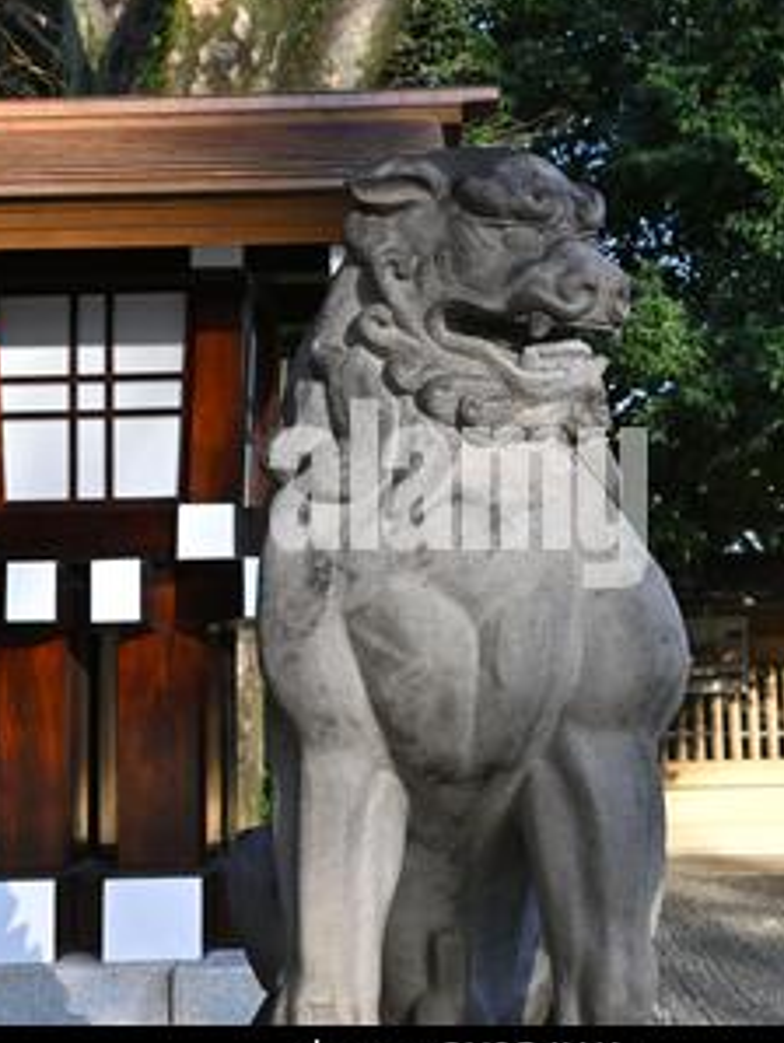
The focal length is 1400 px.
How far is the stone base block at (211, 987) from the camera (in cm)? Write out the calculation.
Opposite edges: (170, 992), (265, 992)
Physical size ≈ 37.1 cm
Size in pixels = 265 - 170 = 95 px
Distance from the camera = focal length × physical size / size in pixels = 1400 × 37.1 / 95 = 546.7 cm
